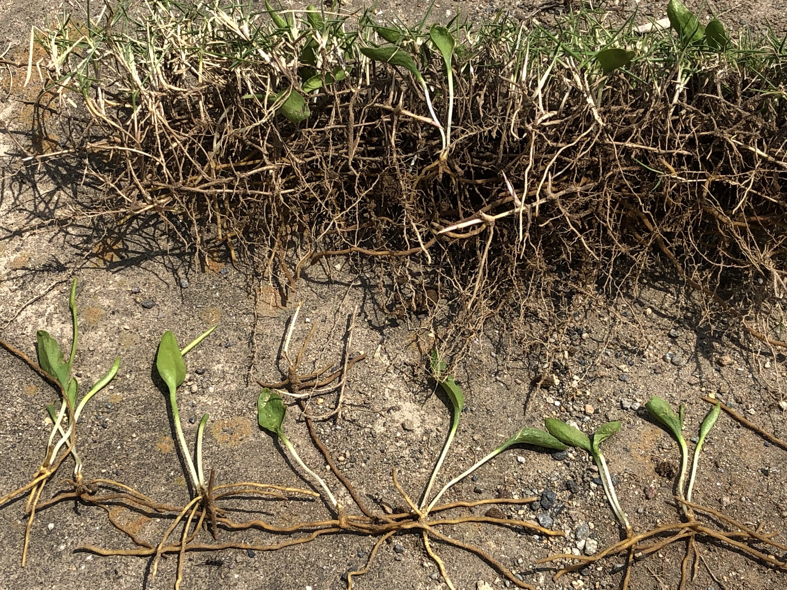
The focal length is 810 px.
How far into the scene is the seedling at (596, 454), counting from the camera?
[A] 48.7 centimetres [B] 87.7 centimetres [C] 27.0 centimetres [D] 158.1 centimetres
[C]
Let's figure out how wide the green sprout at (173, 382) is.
1.3 centimetres
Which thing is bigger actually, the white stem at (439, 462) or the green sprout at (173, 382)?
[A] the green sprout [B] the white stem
[A]
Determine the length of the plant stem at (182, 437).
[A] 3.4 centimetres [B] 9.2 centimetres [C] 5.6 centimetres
[A]
